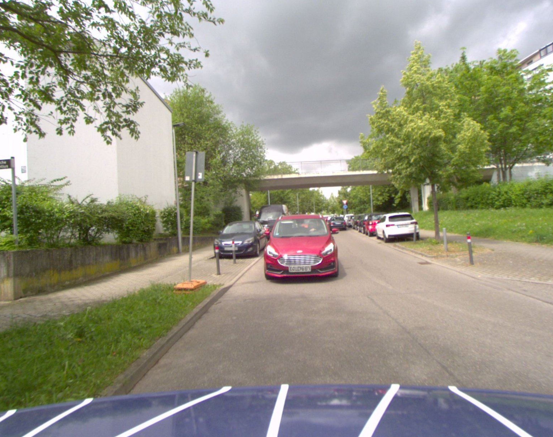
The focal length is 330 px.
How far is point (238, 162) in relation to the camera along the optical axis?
25.7 m

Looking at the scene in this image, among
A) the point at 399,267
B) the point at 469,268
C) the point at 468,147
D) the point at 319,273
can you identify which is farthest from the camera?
the point at 468,147

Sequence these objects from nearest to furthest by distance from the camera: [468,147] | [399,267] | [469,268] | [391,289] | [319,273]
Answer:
[391,289], [319,273], [469,268], [399,267], [468,147]

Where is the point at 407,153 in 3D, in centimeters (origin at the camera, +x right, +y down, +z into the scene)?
(474, -233, 1166)

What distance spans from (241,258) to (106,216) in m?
5.52

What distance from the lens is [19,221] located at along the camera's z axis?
7.20 m

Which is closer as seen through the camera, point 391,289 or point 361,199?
point 391,289

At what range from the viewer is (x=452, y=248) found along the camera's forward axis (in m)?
12.4

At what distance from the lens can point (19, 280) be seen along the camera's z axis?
272 inches

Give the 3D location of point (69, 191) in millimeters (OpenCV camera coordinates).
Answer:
(-7054, -923, 11372)

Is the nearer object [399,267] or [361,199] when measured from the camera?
[399,267]

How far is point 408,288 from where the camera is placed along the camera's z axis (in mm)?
7338

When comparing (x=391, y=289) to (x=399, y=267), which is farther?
(x=399, y=267)

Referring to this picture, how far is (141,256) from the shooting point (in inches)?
481

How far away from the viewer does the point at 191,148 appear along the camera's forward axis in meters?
23.3

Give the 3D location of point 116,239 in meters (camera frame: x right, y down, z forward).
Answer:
(-6.06, 0.80, 12.64)

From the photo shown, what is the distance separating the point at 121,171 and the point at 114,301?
7868 mm

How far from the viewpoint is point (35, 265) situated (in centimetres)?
732

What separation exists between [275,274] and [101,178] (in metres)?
8.49

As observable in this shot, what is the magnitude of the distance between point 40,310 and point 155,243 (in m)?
8.41

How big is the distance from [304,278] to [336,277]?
4.92 ft

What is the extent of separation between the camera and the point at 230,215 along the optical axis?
96.5 feet

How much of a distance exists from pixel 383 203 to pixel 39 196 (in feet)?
173
